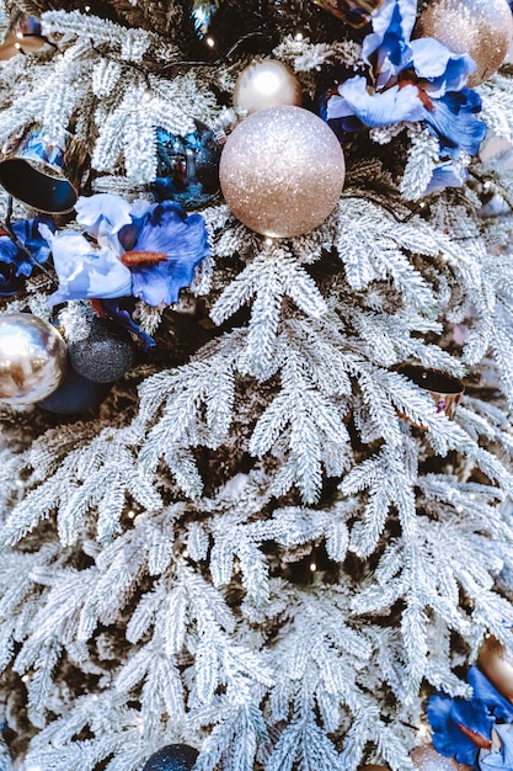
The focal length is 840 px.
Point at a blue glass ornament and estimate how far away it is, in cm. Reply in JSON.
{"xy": [187, 166], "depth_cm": 68.4}
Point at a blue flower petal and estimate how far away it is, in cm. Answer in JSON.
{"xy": [175, 250], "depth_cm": 67.4}
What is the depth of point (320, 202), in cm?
65.3
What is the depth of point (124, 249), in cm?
67.5
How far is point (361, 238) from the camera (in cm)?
68.4
